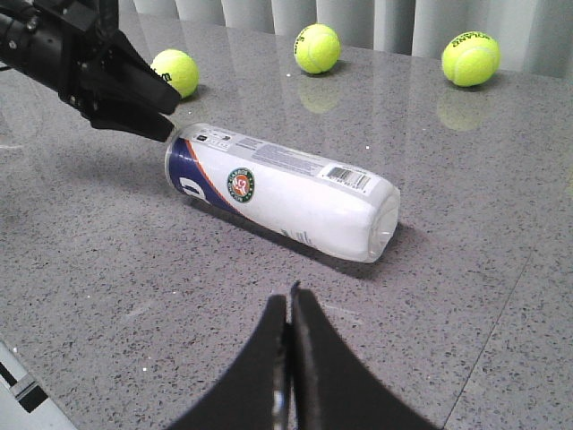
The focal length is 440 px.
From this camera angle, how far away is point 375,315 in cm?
29.8

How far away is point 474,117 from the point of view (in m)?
0.481

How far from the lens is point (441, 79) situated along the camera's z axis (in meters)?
0.562

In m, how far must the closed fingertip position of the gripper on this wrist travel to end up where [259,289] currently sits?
0.215

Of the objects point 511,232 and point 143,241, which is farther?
point 143,241

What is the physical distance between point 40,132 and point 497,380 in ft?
1.971

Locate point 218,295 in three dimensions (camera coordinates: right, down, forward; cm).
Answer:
(-5.3, 6.7, 33.0)

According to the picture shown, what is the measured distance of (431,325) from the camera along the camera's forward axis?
0.287 m

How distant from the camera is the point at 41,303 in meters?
0.347

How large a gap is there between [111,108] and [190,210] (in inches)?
4.48

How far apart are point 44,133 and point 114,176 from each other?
185 millimetres

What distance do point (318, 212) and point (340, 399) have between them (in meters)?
0.247

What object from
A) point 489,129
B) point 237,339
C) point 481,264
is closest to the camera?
point 237,339

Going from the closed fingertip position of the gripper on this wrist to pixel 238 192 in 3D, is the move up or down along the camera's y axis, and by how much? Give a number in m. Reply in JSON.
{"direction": "up", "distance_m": 0.043}

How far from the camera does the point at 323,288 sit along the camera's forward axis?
12.70 inches

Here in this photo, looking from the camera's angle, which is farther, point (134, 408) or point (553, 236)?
point (553, 236)

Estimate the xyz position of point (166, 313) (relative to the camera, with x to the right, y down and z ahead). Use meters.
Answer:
(-0.091, 0.079, 0.323)

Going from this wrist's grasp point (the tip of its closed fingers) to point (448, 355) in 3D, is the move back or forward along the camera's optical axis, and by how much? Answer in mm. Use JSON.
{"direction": "forward", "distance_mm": 152}

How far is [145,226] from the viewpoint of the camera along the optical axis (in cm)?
40.7

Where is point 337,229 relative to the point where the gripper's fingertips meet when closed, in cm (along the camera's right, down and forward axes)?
(3.3, -1.5, 19.0)

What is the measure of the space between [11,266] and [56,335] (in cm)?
10.8

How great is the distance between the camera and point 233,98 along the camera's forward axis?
59.9 cm

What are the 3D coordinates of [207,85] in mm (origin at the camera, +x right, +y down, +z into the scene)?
(-121, -176, 644)

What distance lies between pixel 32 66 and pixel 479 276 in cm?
38.3

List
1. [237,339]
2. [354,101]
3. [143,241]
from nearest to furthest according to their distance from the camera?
[237,339], [143,241], [354,101]

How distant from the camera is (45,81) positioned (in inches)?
14.39
